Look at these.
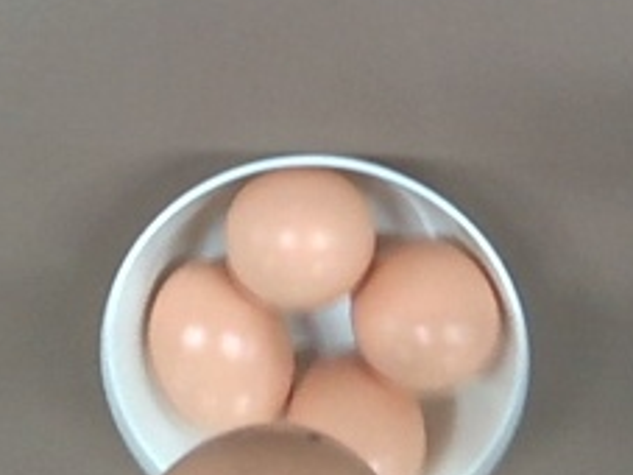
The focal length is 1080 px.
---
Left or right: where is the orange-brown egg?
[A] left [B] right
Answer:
B
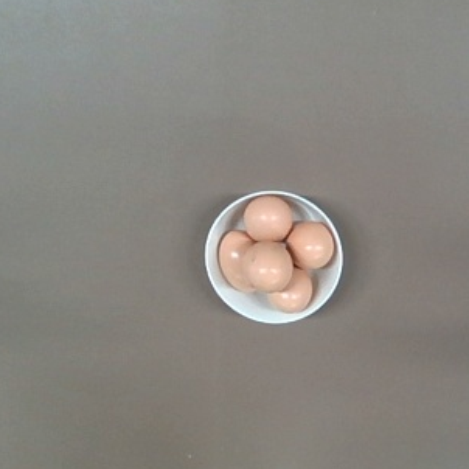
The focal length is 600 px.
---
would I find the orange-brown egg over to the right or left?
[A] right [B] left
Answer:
A
